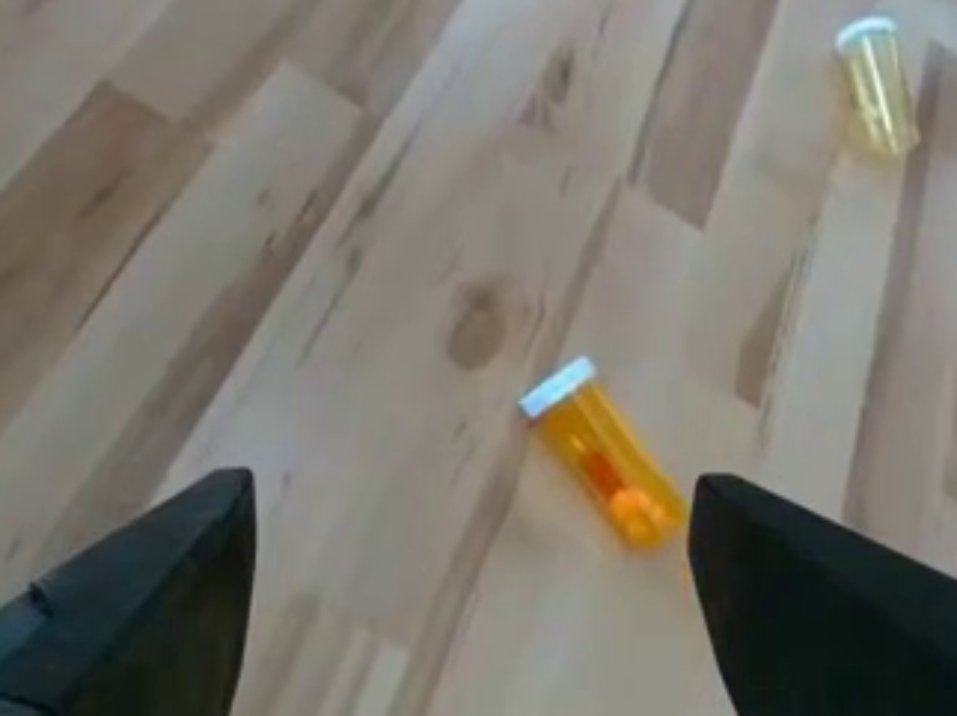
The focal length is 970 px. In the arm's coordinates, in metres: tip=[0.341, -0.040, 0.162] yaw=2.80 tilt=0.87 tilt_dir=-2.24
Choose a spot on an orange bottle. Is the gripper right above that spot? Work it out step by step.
Orange bottle: pixel (601, 453)
Spot straight below the gripper: (211, 700)
Offset right in the picture ≈ 0.121 m
Offset up in the picture ≈ 0.081 m
Picture right, in the arm's axes = (cos(yaw), sin(yaw)) = (cos(2.80), sin(2.80)) = (-0.942, 0.335)
Picture up, in the arm's axes = (-sin(yaw), cos(yaw)) = (-0.335, -0.942)
Move = offset right · picture right + offset up · picture up = 0.121 · (-0.942, 0.335) + 0.081 · (-0.335, -0.942) = (-0.141, -0.036) m
Goal = tip + move = (0.341, -0.040) + (-0.141, -0.036) = (0.200, -0.076) m
Distance to move = √((-0.141)² + (-0.036)²) = 0.146 m
Lined up (within 0.02 m)? 0.146 ≥ 0.02, so no
